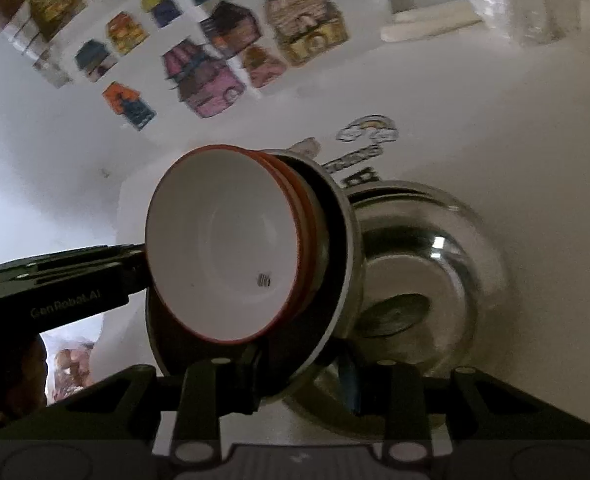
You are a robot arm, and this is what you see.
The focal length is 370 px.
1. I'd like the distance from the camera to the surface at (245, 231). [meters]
0.153 meters
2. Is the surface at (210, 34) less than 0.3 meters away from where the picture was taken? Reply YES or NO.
NO
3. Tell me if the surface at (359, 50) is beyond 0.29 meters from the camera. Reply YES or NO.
YES
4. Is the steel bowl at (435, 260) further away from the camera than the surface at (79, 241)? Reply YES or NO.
NO
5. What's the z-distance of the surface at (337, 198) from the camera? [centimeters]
14.4 centimeters
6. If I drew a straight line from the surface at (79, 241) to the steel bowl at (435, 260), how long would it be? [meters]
0.629 meters
